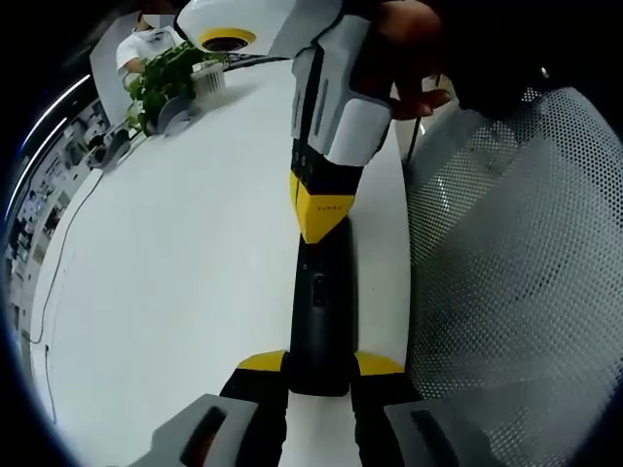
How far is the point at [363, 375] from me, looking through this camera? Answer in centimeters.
8.2 centimeters
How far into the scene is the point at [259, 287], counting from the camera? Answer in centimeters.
14.9 centimeters
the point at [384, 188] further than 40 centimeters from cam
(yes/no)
no
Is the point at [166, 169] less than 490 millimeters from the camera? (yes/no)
yes
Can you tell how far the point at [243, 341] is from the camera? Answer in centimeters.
12.8 centimeters
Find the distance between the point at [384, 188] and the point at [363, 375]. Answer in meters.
0.175 meters
